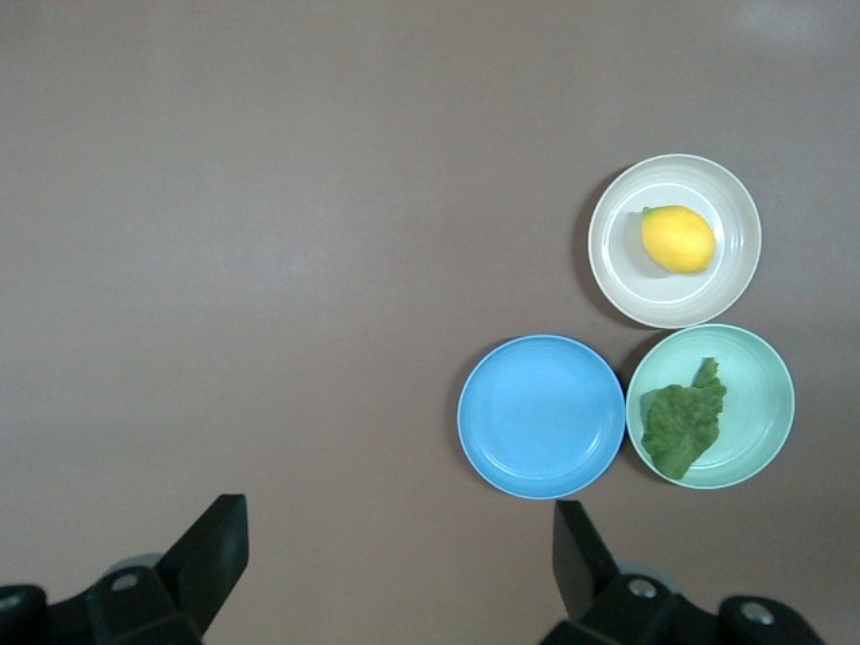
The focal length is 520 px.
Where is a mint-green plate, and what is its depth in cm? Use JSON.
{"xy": [757, 417], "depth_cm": 62.4}
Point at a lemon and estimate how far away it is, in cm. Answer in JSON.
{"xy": [679, 241], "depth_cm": 55.0}
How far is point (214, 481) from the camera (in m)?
0.650
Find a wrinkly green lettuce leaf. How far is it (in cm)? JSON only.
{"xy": [681, 423], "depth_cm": 61.9}
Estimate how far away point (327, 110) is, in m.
0.613
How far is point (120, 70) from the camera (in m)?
0.614
